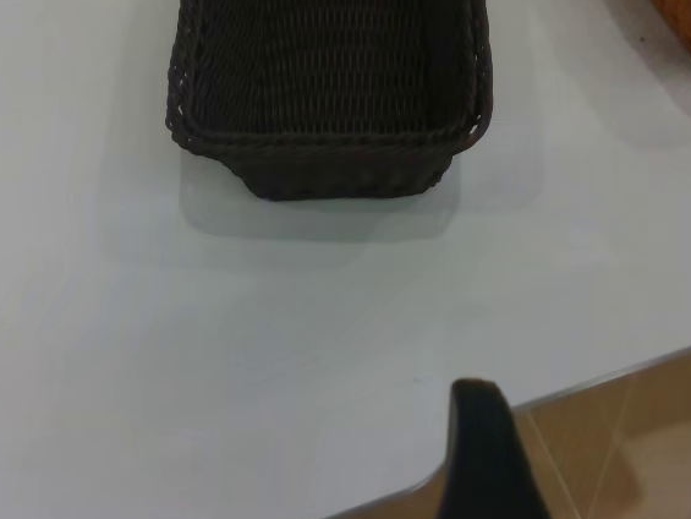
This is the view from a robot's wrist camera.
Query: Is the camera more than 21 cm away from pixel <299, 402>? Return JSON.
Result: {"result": true}
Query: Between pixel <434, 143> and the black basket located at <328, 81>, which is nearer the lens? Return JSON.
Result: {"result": "pixel <434, 143>"}
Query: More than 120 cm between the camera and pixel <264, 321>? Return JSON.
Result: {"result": false}
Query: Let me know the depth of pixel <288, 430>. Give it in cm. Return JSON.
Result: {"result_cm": 47.2}
